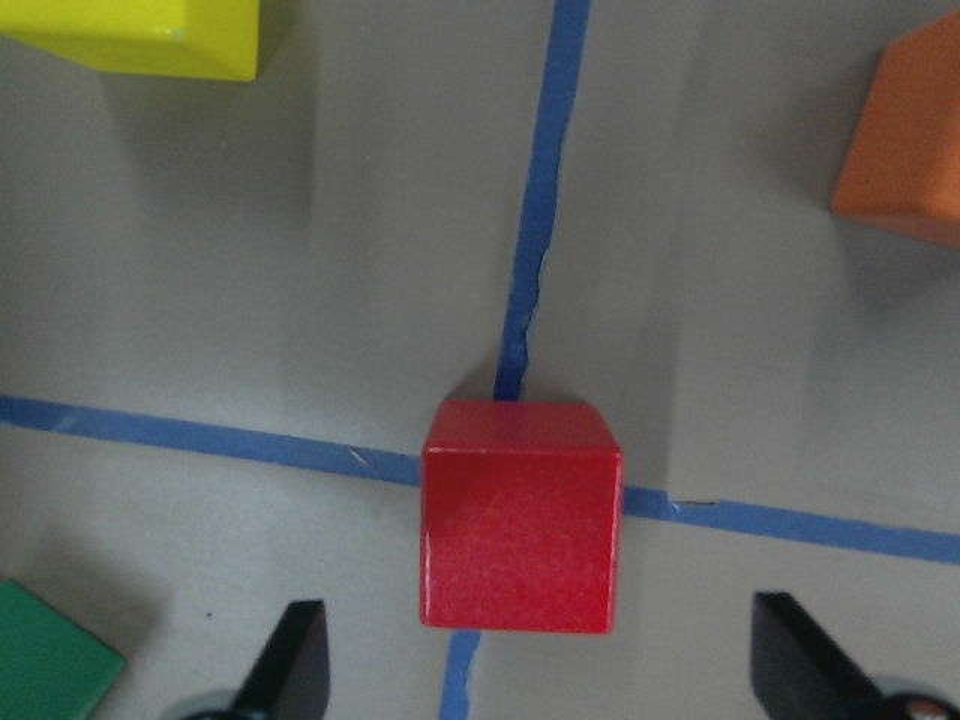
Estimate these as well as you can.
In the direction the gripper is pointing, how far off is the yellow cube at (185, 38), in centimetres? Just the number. 1.2
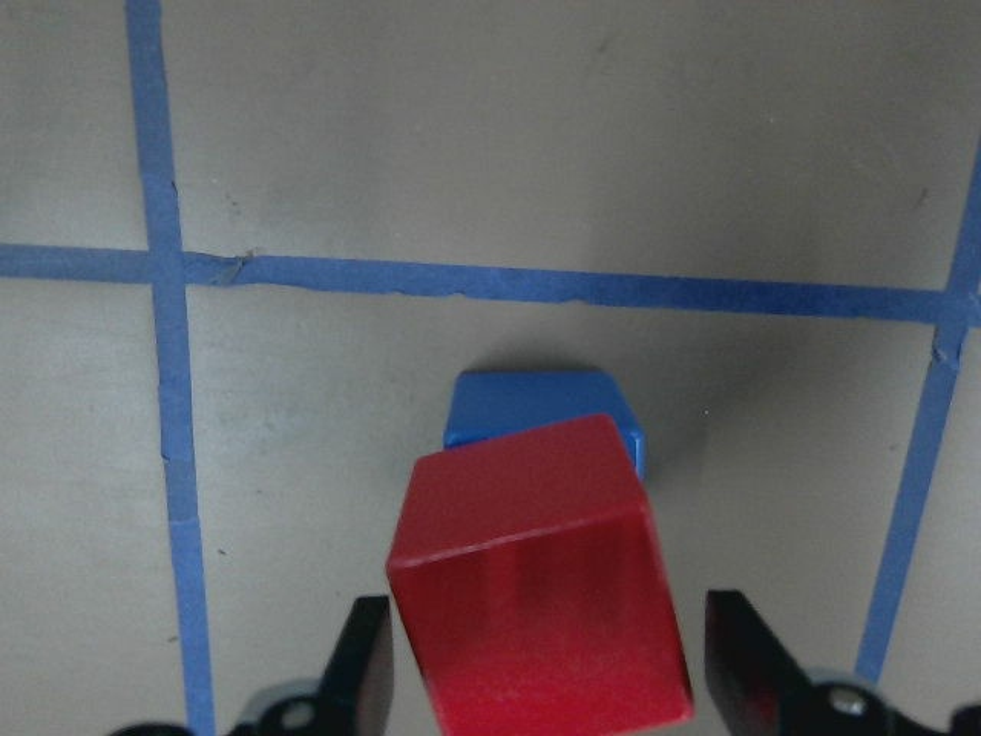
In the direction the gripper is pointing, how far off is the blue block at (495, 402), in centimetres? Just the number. 3.7
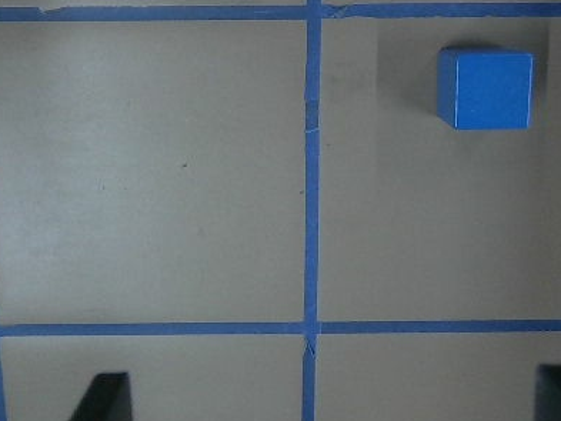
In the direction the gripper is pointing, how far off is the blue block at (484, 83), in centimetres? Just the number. 27.1
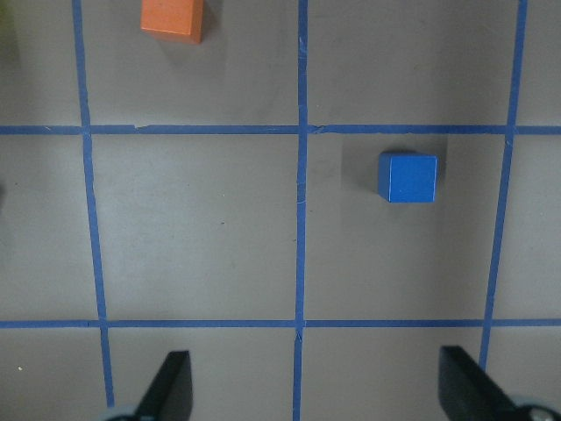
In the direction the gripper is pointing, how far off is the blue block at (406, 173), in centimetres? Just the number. 27.2
